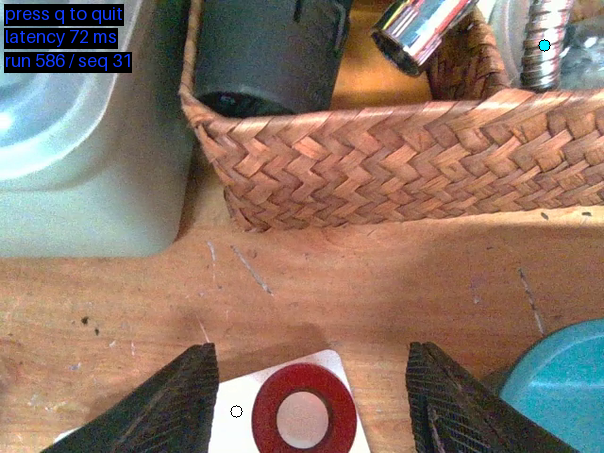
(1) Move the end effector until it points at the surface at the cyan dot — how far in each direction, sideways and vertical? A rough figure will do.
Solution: right: 3 in / up: 3 in
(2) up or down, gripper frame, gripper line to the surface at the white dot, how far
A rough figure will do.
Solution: down: 2 in
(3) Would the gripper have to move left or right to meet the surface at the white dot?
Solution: left
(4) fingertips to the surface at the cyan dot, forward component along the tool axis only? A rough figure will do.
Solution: 3 in
